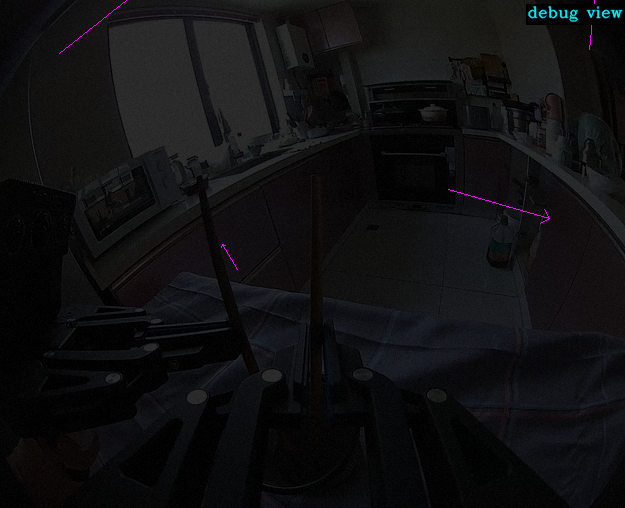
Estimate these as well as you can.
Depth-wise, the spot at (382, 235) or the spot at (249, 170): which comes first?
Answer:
spot at (249, 170)
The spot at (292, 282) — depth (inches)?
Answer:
50.7
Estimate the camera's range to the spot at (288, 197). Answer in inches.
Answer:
45.7
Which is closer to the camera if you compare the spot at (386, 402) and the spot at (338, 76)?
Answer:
spot at (386, 402)
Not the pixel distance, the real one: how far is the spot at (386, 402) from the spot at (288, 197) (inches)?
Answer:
46.3
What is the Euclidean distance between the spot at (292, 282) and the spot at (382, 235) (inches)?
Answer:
36.7
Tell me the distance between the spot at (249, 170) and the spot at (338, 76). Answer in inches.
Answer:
77.0
